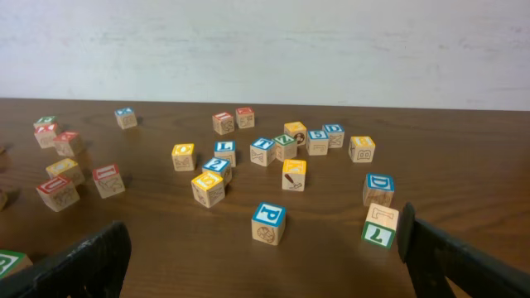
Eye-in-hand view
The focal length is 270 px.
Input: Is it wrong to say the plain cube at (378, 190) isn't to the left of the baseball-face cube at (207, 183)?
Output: no
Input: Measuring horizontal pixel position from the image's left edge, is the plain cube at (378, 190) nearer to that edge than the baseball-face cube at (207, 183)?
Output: no
